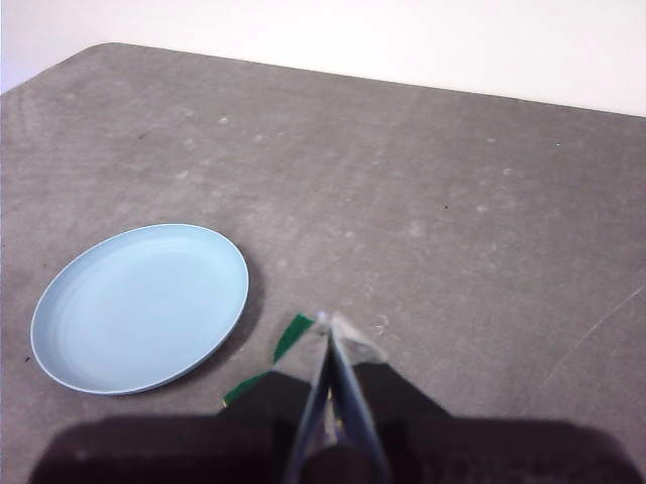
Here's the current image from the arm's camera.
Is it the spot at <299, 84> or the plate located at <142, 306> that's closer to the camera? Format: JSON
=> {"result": "plate located at <142, 306>"}
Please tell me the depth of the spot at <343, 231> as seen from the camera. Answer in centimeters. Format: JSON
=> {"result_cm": 52.5}
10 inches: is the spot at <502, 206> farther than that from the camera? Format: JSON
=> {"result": true}
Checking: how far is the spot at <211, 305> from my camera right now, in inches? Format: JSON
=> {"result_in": 17.7}
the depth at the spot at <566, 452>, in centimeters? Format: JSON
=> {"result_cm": 5.4}
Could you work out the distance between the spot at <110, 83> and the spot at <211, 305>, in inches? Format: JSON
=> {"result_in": 22.9}
